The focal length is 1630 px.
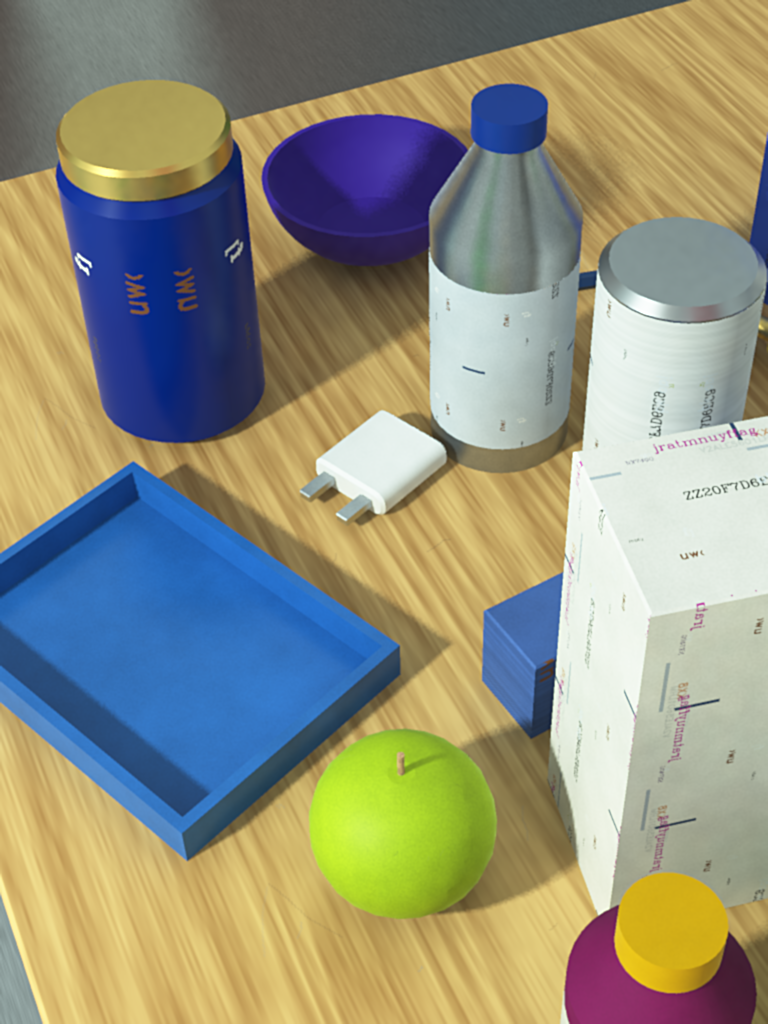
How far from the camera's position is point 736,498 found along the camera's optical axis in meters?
0.48

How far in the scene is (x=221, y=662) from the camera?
658 mm

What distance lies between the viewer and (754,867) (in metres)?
0.56

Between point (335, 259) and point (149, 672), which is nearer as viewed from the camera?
point (149, 672)

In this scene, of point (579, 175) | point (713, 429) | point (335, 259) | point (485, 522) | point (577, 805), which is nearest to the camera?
point (713, 429)

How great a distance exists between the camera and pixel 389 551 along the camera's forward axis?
2.303ft

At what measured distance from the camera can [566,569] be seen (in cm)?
52.9

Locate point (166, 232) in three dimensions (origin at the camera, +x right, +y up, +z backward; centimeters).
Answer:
(-8.8, 11.4, -66.2)

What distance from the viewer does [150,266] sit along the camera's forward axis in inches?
26.50

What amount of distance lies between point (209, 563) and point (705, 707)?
0.27m

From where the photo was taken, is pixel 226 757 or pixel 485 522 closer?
pixel 226 757

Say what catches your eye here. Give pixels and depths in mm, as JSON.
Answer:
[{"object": "plug", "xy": [376, 466], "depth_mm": 719}, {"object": "jar", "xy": [162, 258], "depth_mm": 671}]

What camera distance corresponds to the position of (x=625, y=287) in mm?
630

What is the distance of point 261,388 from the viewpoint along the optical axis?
762mm

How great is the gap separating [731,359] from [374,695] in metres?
0.19

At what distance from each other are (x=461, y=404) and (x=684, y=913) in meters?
0.31

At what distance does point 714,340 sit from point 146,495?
255mm

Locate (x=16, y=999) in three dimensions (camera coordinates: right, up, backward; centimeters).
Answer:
(-29.8, -39.5, -132.1)
